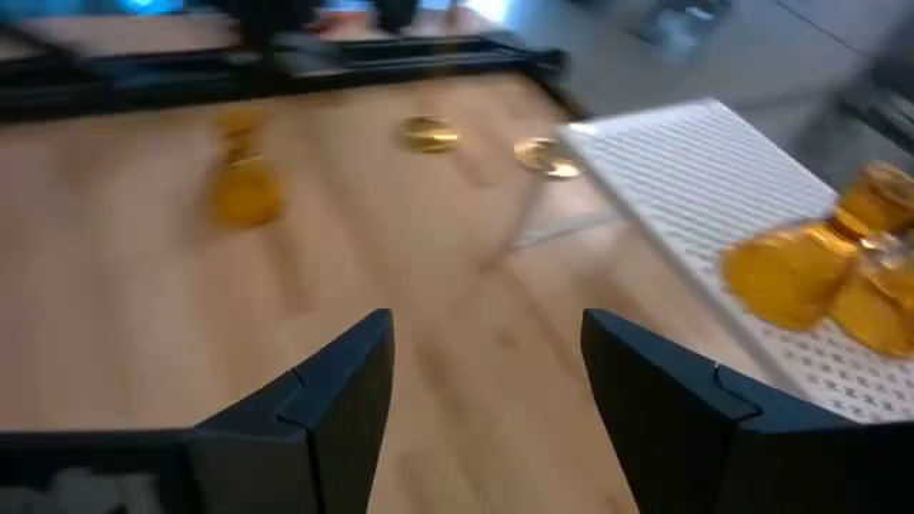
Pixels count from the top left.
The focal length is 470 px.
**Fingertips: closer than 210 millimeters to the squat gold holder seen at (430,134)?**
nope

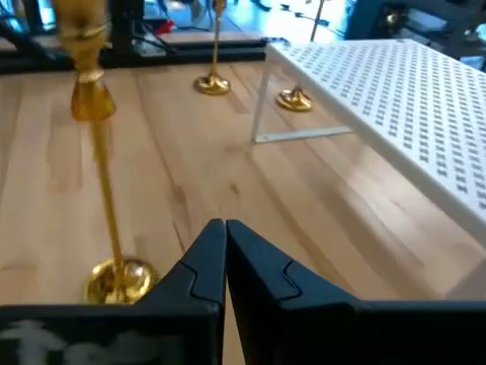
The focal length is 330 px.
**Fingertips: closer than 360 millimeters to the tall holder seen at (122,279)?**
yep

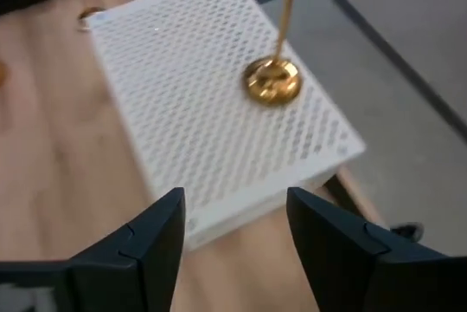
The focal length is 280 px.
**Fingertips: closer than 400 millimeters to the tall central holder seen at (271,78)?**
yep

